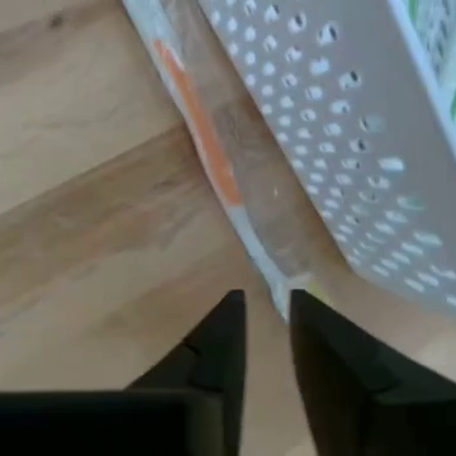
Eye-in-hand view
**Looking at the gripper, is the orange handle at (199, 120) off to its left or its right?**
left

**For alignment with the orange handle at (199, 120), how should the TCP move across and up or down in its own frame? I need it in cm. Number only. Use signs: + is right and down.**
-2.1, -4.2

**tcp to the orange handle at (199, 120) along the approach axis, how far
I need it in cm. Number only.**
6.0

